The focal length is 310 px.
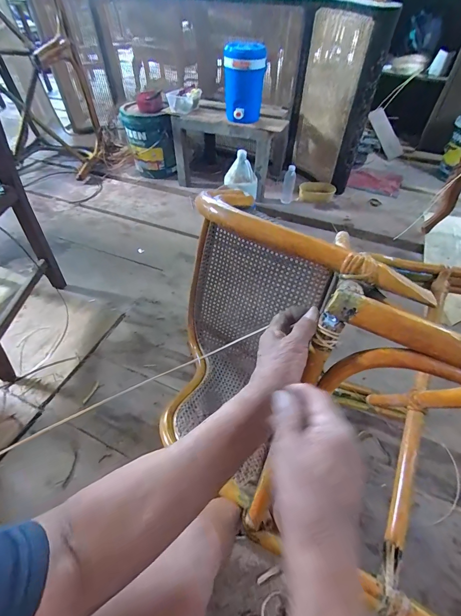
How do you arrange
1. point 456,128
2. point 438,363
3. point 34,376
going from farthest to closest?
point 456,128, point 34,376, point 438,363

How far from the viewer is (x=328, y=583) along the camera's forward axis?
17.2 cm

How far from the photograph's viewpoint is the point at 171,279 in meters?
1.244

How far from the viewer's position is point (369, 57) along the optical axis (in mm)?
1310

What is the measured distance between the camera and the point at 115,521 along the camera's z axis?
26.5 centimetres

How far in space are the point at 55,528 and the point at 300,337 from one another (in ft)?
0.921

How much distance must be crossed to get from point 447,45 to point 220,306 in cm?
221.9

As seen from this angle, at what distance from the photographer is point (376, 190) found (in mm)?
1771

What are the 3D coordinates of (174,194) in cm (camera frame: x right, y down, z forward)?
(-30.6, -62.5, 170.6)

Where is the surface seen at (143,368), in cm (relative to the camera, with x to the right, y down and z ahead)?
(-28.0, 19.4, 100.2)

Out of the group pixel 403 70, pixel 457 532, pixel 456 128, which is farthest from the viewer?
pixel 403 70

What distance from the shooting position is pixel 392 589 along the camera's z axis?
1.511 ft

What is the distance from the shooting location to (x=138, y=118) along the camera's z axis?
1.568m

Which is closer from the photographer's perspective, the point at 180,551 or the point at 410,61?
the point at 180,551

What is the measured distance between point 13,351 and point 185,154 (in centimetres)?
142.1

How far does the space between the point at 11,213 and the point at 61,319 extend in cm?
58.6

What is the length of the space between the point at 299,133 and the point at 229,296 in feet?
4.680

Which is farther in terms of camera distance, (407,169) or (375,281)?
(407,169)

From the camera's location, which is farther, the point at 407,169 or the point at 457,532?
the point at 407,169

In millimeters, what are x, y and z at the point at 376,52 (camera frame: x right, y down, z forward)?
(608, -1065, 1295)

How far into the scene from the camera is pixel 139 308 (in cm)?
117.4

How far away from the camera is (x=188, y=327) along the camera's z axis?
1.067 metres

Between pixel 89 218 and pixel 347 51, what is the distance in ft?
5.214
